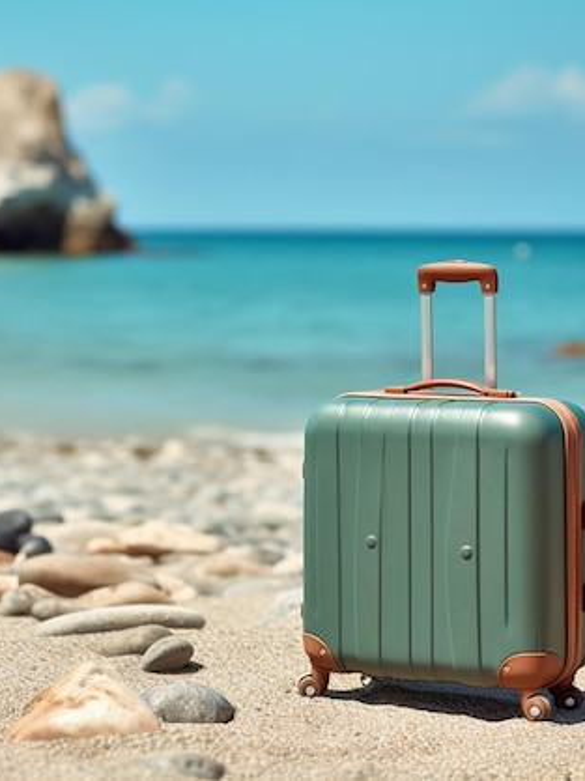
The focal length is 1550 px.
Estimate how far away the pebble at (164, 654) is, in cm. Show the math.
Endpoints: (142, 654), (194, 654)
Real size: about 13.7 cm
Size in the image = 194 - 142 = 52 px
Depth = focal length * real size / size in the image = 1550 * 13.7 / 52 = 408.4 cm
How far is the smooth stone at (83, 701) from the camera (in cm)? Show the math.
Endpoints: (5, 734), (160, 722)
Real size: about 33.8 cm
Size in the image = sqrt((160 - 5)^2 + (734 - 722)^2) = 155 px
Depth = focal length * real size / size in the image = 1550 * 33.8 / 155 = 338.0 cm
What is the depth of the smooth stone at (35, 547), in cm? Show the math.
Endpoints: (17, 553), (52, 545)
Real size: about 14.6 cm
Size in the image = sqrt((52 - 17)^2 + (553 - 545)^2) = 36 px
Depth = focal length * real size / size in the image = 1550 * 14.6 / 36 = 628.6 cm
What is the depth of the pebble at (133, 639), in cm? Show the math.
Endpoints: (95, 650), (172, 632)
Real size: about 22.3 cm
Size in the image = sqrt((172 - 95)^2 + (650 - 632)^2) = 79 px
Depth = focal length * real size / size in the image = 1550 * 22.3 / 79 = 437.5 cm
